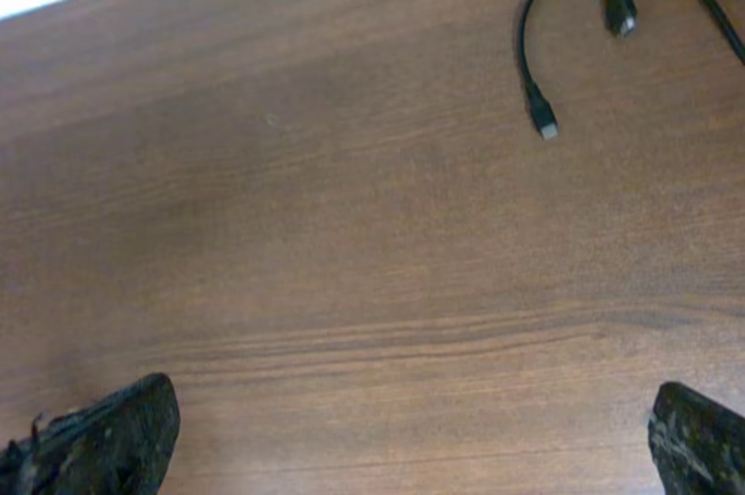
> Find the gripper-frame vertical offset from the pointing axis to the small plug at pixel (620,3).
up by 2.9 inches
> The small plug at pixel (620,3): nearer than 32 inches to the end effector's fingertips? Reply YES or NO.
YES
